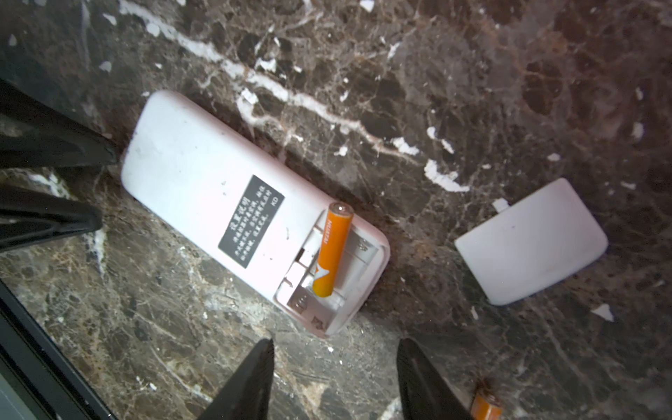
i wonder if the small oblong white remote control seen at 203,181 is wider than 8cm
no
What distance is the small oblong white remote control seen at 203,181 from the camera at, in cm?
about 10.8cm
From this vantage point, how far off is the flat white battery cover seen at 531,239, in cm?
about 9.8cm
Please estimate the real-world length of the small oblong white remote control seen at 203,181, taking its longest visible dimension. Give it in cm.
about 13.1cm
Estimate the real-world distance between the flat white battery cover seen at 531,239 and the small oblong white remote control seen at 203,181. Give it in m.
about 0.144m
